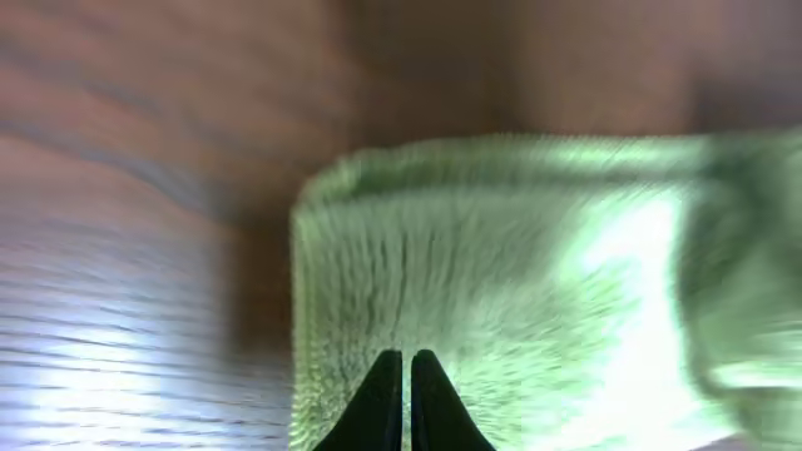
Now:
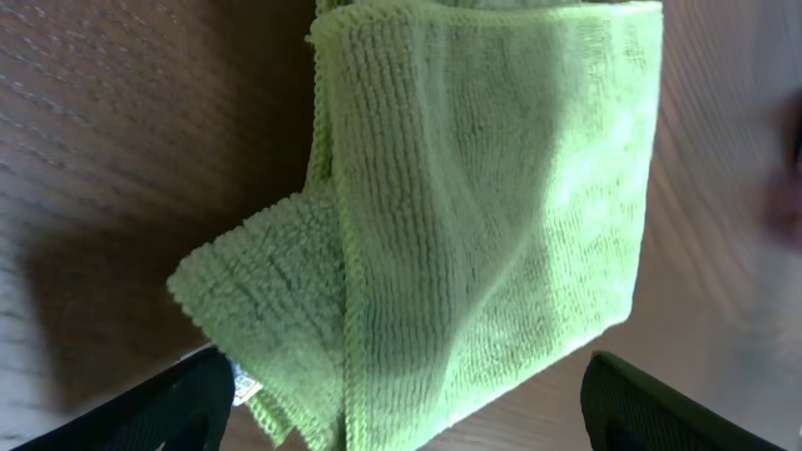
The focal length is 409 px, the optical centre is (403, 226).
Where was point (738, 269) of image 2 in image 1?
out of view
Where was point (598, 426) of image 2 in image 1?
on the gripper
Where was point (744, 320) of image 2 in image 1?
out of view
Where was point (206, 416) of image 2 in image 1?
on the gripper
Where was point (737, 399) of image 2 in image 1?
out of view
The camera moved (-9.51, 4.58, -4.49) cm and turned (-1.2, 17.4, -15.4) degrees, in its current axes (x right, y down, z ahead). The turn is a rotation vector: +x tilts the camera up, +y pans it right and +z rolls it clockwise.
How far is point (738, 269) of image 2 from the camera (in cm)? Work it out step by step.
Match in image 1: out of view, so can't triangulate
Depth: about 35.0 cm
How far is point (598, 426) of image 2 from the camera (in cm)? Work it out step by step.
Match in image 1: it moves with the camera, so can't triangulate
Depth: about 8.8 cm
